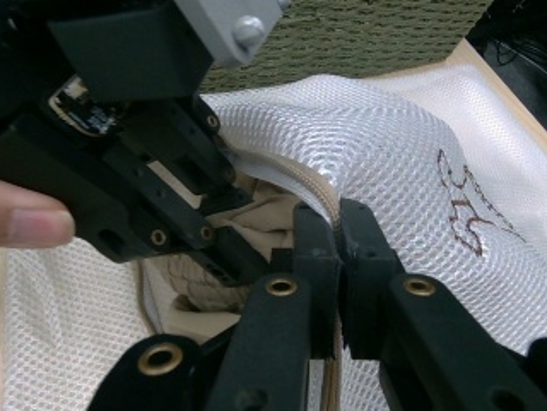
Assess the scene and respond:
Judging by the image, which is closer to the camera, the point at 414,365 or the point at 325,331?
the point at 414,365

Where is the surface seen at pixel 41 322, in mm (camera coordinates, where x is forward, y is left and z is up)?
(221, 133, -68)

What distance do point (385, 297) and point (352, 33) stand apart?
284 mm

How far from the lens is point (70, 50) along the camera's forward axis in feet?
0.220

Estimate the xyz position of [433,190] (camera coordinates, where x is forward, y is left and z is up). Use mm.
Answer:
(171, -76, 7)

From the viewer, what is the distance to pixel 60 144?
0.254 feet

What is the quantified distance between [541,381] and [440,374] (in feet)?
0.070

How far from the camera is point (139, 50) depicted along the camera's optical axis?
6.5cm

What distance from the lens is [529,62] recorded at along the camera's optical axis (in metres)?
1.548

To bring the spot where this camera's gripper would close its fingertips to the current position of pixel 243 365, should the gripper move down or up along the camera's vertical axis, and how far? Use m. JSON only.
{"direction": "down", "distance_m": 0.022}

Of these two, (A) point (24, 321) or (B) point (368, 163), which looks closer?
(B) point (368, 163)

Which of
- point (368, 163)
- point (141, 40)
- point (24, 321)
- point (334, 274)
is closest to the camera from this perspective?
point (141, 40)

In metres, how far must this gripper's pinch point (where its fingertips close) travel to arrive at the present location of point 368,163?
0.056

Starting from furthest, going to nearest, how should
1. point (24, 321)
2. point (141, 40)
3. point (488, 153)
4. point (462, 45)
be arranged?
point (462, 45), point (488, 153), point (24, 321), point (141, 40)

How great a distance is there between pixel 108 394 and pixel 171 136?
84 millimetres

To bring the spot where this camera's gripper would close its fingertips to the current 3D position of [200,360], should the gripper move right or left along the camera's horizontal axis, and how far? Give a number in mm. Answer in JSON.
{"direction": "left", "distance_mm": 30}

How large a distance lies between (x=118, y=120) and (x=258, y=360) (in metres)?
0.061

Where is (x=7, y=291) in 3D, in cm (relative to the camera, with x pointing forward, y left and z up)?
(23.0, 15.7, -5.1)

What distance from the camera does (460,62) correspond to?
0.408m

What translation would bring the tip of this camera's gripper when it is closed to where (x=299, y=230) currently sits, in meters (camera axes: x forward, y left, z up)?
(0.003, 0.008, -0.001)

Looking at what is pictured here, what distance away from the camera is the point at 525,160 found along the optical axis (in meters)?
0.353

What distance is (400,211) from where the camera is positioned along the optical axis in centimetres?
15.8

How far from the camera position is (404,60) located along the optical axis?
1.224 ft

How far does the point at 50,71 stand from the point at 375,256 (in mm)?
84

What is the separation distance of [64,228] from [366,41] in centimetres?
31.6

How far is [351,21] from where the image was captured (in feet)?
0.990

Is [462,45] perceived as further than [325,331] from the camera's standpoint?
Yes
